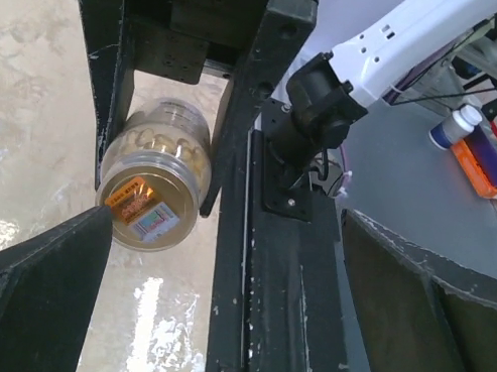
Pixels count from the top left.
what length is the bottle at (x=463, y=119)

roughly 9.6 cm

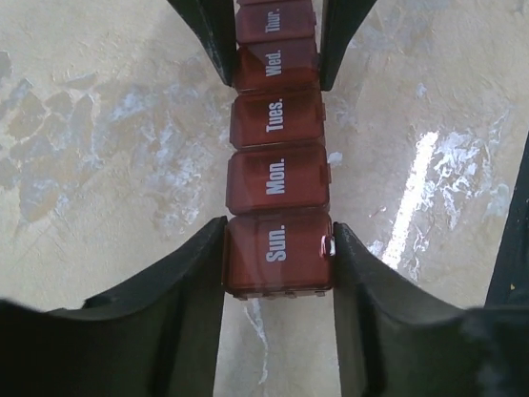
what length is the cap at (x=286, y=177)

roughly 3.9 cm

